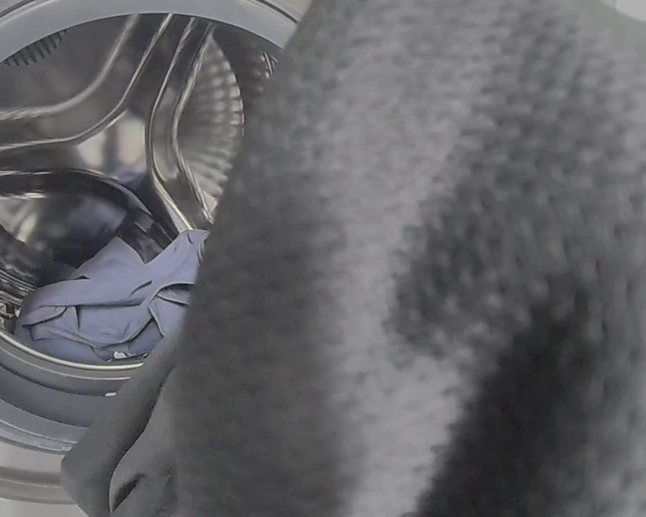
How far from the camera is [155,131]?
0.404 metres

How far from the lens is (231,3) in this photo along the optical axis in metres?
0.146

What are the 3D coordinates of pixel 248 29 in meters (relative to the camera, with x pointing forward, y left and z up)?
(0.157, 0.036, 0.110)

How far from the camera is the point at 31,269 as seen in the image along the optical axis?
0.415m

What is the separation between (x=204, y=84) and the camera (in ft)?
1.416

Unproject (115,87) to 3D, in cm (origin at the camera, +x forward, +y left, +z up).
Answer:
(35.1, 23.3, 18.9)

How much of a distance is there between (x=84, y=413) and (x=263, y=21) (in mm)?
296

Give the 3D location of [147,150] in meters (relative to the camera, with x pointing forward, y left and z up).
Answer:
(0.407, 0.212, 0.128)

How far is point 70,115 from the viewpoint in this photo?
13.38 inches

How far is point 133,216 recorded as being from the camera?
0.453 m

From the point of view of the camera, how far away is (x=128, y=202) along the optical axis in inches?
17.16

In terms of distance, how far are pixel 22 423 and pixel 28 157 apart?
1.007ft

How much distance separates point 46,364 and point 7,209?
0.247 m

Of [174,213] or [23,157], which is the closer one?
[23,157]

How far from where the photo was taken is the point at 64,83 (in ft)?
1.052

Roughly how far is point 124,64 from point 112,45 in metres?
0.026

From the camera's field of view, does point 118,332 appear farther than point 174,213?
No

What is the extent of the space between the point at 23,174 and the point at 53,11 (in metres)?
0.347

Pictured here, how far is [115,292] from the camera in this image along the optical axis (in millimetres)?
353

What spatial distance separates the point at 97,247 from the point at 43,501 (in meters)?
0.334
